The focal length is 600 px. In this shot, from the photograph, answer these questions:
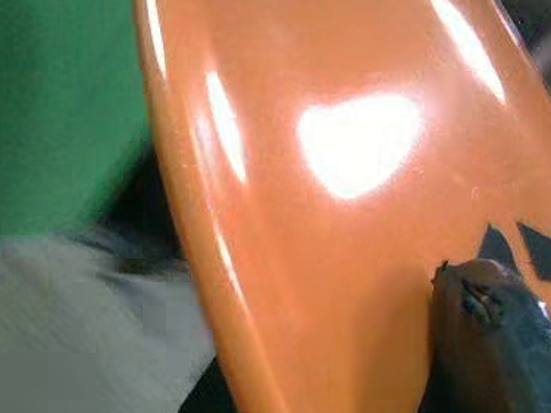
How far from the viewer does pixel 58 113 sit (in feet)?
1.181

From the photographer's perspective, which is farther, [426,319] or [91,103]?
[91,103]

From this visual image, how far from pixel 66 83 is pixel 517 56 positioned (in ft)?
0.812

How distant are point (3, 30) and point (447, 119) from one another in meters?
0.224

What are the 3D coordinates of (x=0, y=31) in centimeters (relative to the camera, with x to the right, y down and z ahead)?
(-12.3, -7.9, 28.9)

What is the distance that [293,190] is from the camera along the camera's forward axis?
9.6 cm

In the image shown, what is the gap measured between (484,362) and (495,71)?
148 mm

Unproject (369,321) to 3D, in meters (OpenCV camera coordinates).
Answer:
(0.015, 0.018, 0.092)

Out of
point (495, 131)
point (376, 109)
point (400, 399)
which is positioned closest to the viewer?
point (400, 399)

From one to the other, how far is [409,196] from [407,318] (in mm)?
31

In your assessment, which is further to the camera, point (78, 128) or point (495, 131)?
point (78, 128)

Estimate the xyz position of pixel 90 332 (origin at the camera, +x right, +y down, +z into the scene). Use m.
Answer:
(-0.112, 0.078, 0.375)

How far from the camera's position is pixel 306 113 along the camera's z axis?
108 mm

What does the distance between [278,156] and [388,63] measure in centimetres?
5.6

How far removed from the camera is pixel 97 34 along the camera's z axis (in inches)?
13.43

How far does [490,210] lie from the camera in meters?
0.145

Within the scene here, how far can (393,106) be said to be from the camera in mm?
132

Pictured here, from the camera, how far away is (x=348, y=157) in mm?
111

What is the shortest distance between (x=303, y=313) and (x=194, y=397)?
2.0cm

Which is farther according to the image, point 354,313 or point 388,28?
point 388,28

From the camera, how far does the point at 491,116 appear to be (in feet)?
0.592

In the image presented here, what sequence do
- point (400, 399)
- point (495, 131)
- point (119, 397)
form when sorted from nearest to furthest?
point (400, 399) → point (495, 131) → point (119, 397)

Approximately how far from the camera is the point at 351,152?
0.113 metres
